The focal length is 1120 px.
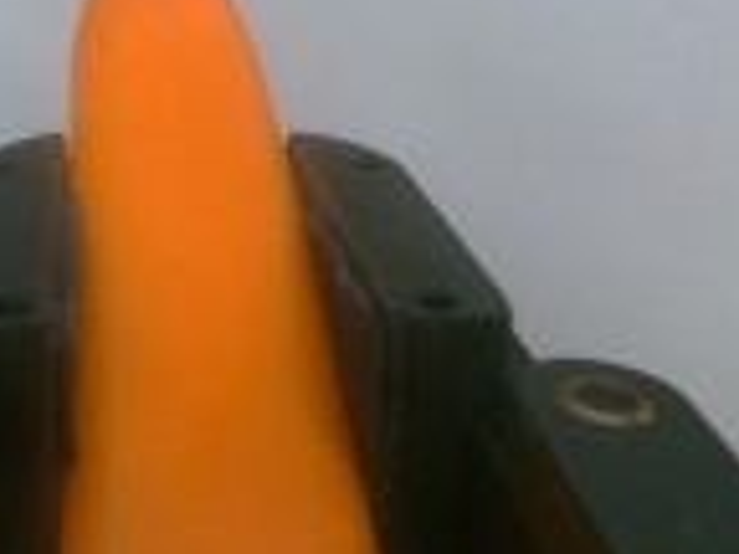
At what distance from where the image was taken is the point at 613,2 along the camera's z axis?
259mm

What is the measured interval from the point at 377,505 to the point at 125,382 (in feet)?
0.065

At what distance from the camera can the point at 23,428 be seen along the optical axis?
0.249 ft

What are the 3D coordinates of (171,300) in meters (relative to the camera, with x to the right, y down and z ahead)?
(-0.015, 0.002, 0.087)

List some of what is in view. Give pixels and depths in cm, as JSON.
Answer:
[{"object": "orange handle", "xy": [177, 320], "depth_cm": 8.6}]

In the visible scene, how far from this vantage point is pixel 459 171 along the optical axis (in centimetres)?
21.7

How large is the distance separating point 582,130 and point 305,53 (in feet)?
0.183

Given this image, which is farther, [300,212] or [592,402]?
[300,212]

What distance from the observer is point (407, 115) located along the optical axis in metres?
0.225

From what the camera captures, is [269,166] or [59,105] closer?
[269,166]

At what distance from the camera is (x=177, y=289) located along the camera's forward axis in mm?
88

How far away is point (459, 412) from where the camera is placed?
82 millimetres

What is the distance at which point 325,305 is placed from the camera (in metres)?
0.091

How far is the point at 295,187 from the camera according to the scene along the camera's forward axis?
0.336 feet

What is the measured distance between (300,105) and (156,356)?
0.145 metres

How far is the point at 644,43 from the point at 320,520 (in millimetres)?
193

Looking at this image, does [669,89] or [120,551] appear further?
[669,89]

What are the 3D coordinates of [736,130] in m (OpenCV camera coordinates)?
(0.067, -0.029, 0.234)
